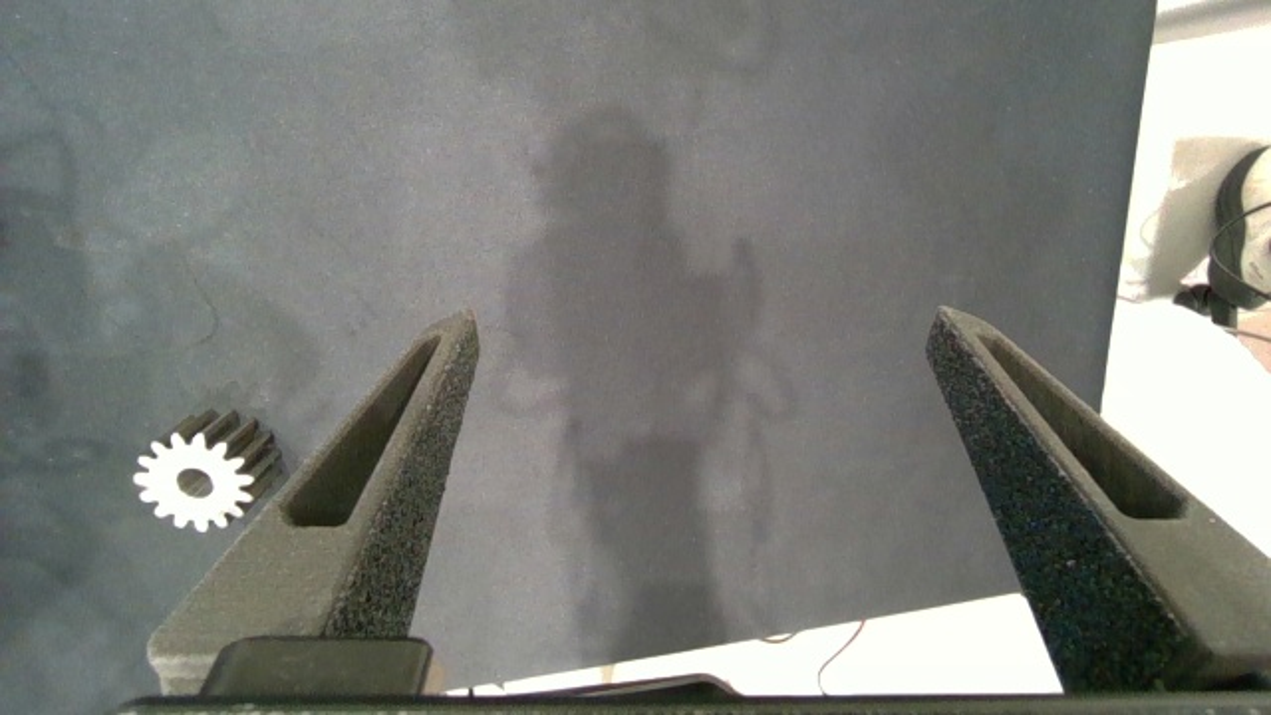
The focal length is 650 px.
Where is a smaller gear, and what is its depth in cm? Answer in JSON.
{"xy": [209, 469], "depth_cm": 29.1}
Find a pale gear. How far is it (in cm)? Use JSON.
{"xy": [205, 509], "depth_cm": 29.7}
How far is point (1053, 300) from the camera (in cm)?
34.1
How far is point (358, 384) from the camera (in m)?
0.317
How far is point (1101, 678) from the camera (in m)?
0.078
